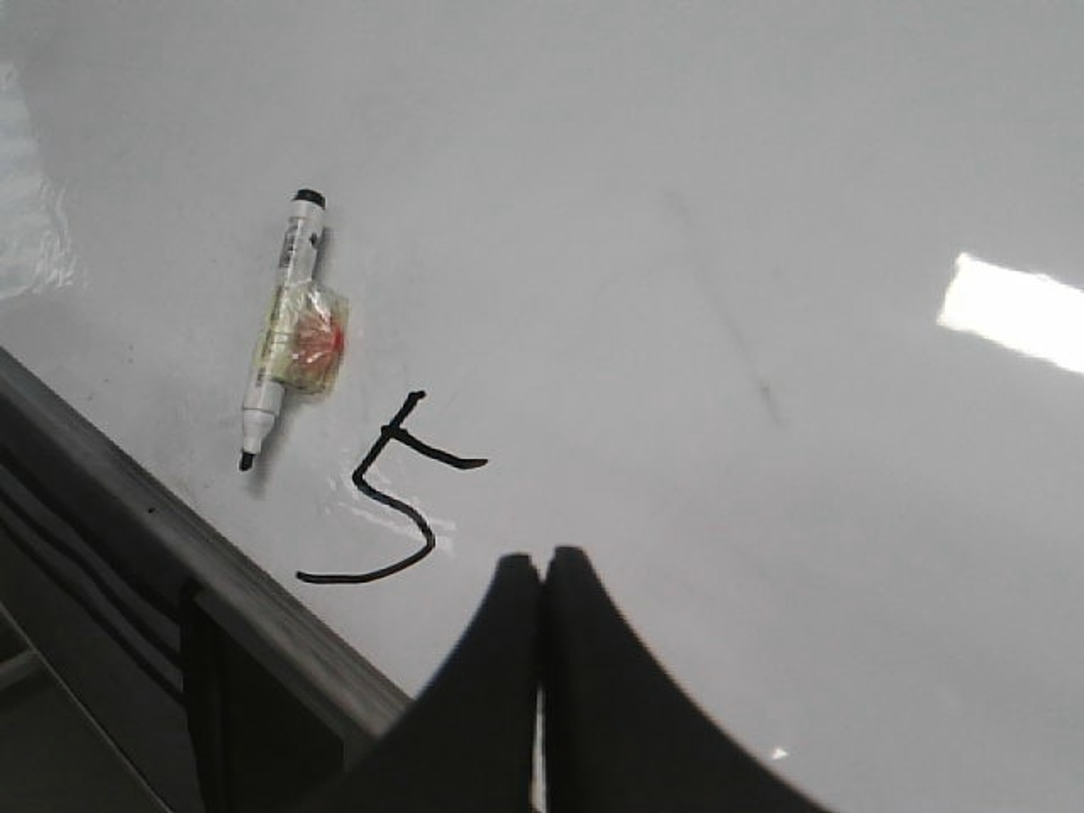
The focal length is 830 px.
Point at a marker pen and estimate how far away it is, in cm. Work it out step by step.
Pixel: (297, 256)
Endpoints: (246, 469), (312, 190)
Size in pixels = sqrt((312 - 246)**2 + (469 - 190)**2) = 287 px
Actual size ~ 12.8 cm
Depth = focal length * actual size / size in pixels = 830 * 12.8 / 287 = 37.0 cm
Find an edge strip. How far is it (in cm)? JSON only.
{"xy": [188, 568], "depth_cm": 35.8}
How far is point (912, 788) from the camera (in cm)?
23.9
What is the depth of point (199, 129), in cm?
45.6
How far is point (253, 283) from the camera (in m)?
0.404
